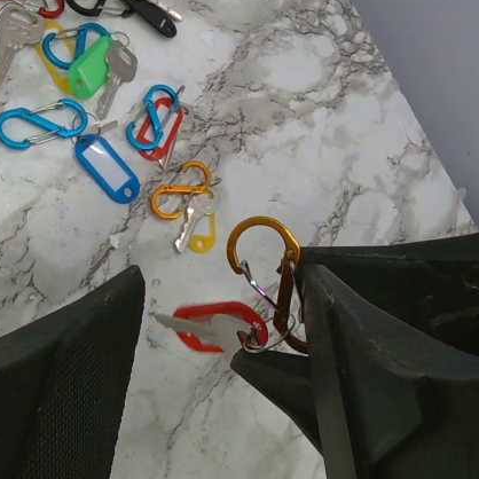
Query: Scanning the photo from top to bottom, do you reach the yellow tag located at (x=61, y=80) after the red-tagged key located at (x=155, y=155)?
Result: No.
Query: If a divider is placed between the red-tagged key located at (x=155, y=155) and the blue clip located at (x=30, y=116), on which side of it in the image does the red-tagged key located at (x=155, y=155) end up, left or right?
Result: Right.
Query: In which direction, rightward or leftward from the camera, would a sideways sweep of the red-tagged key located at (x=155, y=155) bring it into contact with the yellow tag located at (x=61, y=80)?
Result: Leftward.
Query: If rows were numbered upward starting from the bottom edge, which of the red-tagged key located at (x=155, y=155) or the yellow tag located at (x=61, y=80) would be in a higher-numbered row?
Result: The yellow tag.
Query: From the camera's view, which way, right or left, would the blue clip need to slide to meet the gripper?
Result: Right.
